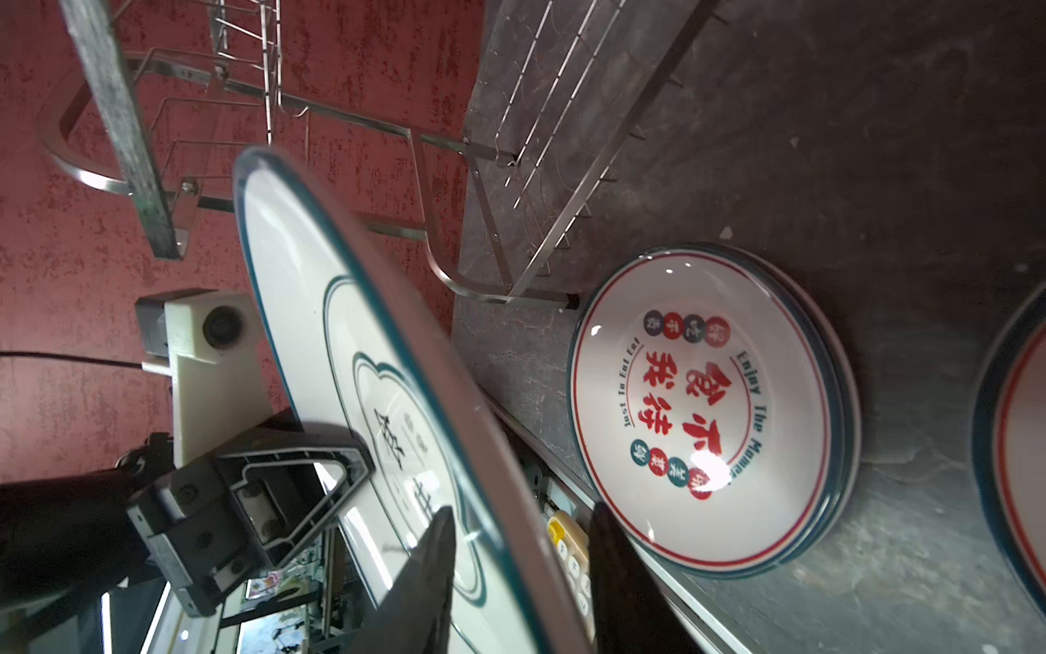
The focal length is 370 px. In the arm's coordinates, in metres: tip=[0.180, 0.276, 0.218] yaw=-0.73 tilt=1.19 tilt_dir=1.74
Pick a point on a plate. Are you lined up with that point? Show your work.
Plate: at (713, 434)
Where the gripper would land if it went straight down: (831, 456)
Offset right in the picture ≈ -0.066 m
Offset up in the picture ≈ 0.000 m
Picture right, in the arm's axes = (cos(yaw), sin(yaw)) = (cos(-0.73), sin(-0.73)) = (0.745, -0.667)
Picture up, in the arm's axes = (-sin(yaw), cos(yaw)) = (0.667, 0.745)
Move = offset right × picture right + offset up × picture up = -0.066 × (0.745, -0.667) + 0.000 × (0.667, 0.745) = (-0.049, 0.044) m
Target = tip + move = (0.180, 0.276) + (-0.049, 0.044) = (0.131, 0.320) m
Length of the move = √((-0.049)² + 0.044²) = 0.066 m
Lined up (within 0.02 m)? 0.066 ≥ 0.02, so no
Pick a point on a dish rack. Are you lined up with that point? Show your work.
Dish rack: at (154, 194)
Where the gripper would land if it went straight down: (831, 456)
Offset right in the picture ≈ -0.157 m
Offset up in the picture ≈ 0.125 m
Picture right, in the arm's axes = (cos(yaw), sin(yaw)) = (cos(-0.73), sin(-0.73)) = (0.745, -0.667)
Picture up, in the arm's axes = (-sin(yaw), cos(yaw)) = (0.667, 0.745)
Move = offset right × picture right + offset up × picture up = -0.157 × (0.745, -0.667) + 0.125 × (0.667, 0.745) = (-0.034, 0.198) m
Target = tip + move = (0.180, 0.276) + (-0.034, 0.198) = (0.146, 0.474) m
Length of the move = √((-0.034)² + 0.198²) = 0.201 m
Lined up (within 0.02 m)? 0.201 ≥ 0.02, so no
